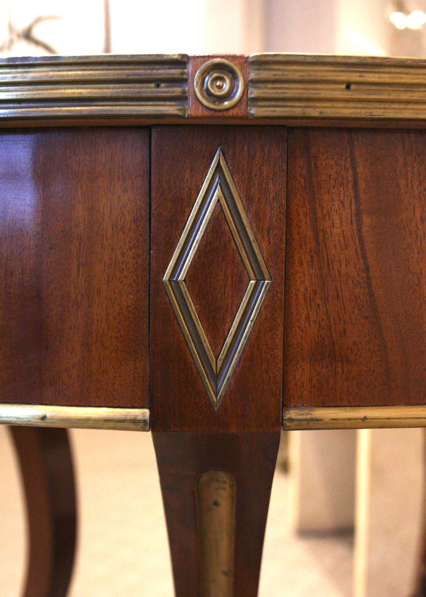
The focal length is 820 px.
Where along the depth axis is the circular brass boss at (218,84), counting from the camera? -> 35.3 centimetres
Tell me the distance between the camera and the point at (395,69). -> 35.5 centimetres
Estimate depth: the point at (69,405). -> 37.6 centimetres
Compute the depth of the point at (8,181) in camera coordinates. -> 37.3 centimetres
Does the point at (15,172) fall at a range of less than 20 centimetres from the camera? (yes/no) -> No
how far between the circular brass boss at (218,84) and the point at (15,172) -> 10.0 centimetres
